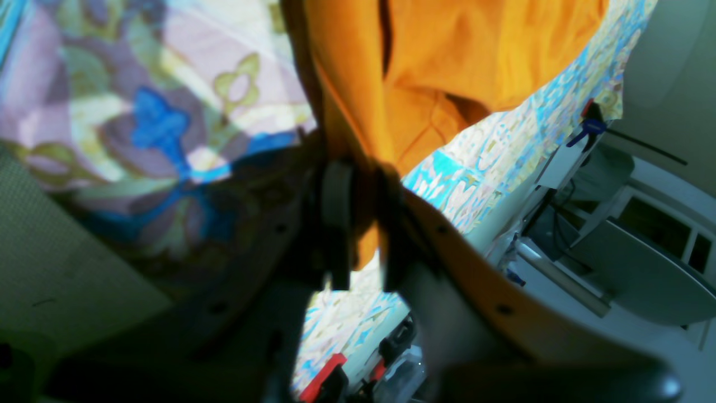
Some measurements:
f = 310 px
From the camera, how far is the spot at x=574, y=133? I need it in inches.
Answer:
23.4
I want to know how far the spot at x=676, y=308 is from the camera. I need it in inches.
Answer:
34.0
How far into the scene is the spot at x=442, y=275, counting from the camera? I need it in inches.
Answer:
2.6
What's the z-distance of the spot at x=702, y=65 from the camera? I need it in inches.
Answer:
19.8
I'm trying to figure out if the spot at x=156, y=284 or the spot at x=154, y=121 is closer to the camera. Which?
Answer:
spot at x=154, y=121
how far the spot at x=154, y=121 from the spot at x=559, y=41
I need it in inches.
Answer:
9.3
